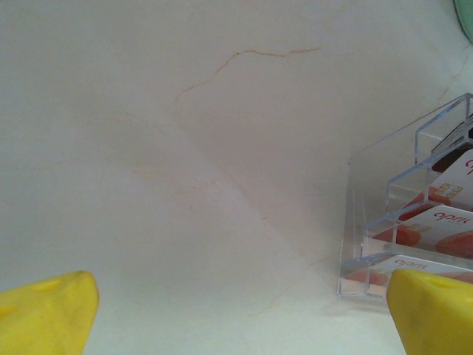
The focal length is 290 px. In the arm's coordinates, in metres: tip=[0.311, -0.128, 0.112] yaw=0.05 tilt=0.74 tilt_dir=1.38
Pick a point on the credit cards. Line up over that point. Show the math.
Credit cards: pixel (444, 225)
Going straight down, the gripper lands at: (210, 270)
Offset right in the image ≈ 0.122 m
Offset up in the image ≈ 0.024 m
Image right, in the arm's axes = (cos(yaw), sin(yaw)) = (cos(0.05), sin(0.05)) = (0.999, 0.050)
Image up, in the arm's axes = (-sin(yaw), cos(yaw)) = (-0.050, 0.999)
Move = offset right × image right + offset up × image up = 0.122 × (0.999, 0.050) + 0.024 × (-0.050, 0.999) = (0.121, 0.030) m
Goal = tip + move = (0.311, -0.128) + (0.121, 0.030) = (0.432, -0.098) m
Length of the move = √(0.121² + 0.030²) = 0.125 m
Lined up already (within 0.02 m)? 0.125 ≥ 0.02, so no
